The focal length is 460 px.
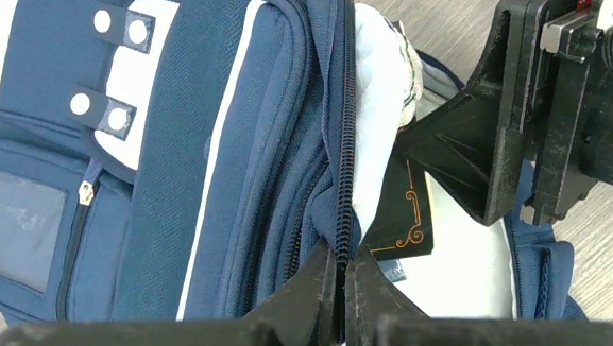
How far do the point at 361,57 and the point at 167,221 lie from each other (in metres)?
0.135

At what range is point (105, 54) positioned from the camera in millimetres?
327

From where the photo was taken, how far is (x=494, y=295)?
274 mm

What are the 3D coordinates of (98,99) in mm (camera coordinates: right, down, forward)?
(-140, -50, 327)

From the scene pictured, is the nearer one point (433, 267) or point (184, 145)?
point (184, 145)

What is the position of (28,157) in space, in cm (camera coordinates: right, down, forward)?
(-20.4, -1.1, 35.6)

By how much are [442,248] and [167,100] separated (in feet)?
0.598

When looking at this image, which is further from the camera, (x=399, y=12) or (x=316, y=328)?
(x=399, y=12)

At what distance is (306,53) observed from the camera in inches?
7.15

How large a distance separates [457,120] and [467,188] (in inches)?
1.30

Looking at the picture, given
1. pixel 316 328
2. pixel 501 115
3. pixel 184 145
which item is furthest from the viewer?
pixel 184 145

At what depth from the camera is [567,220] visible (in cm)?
32.6

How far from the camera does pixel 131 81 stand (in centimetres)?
31.8

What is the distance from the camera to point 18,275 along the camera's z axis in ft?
1.190

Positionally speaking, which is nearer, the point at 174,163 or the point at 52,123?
the point at 174,163

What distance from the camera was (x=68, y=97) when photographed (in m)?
0.336

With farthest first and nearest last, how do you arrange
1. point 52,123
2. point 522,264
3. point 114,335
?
point 52,123 > point 522,264 > point 114,335

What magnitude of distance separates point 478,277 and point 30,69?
13.45 inches

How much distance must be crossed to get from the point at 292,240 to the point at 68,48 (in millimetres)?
257

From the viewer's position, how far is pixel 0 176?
365 millimetres

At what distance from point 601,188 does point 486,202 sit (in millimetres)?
179

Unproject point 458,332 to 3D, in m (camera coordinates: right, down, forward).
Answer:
(0.011, 0.012, 0.033)

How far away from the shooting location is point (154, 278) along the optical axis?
9.26 inches
